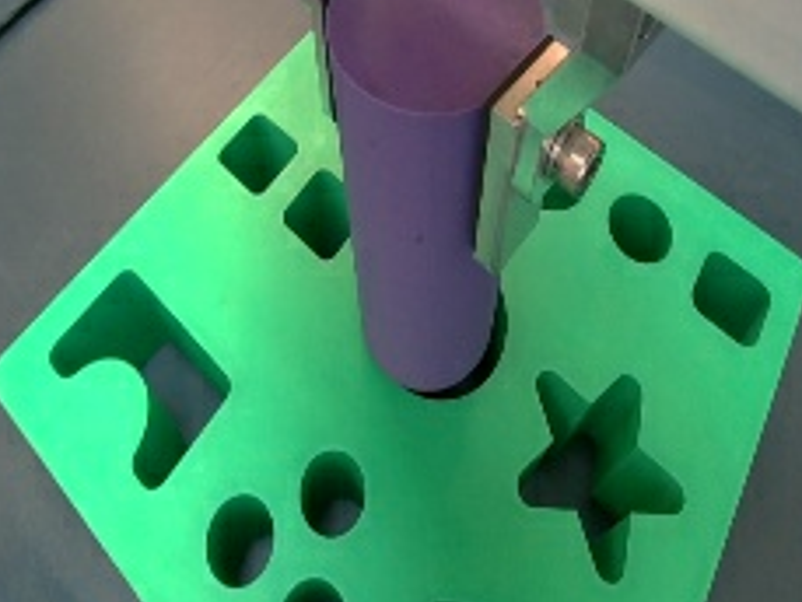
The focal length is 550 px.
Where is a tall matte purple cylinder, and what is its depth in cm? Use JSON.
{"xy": [425, 29], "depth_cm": 12.5}
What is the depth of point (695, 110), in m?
0.326
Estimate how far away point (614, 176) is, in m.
0.239
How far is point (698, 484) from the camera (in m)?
0.187
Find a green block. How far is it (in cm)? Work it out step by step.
Location: (653, 323)
Edges: (58, 301), (731, 521)
Size in pixels = √((731 - 58)² + (521 - 301)²) = 708 px
Real size ≈ 25.1 cm
Distance = focal length · real size / size in pixels = 550 · 25.1 / 708 = 19.5 cm
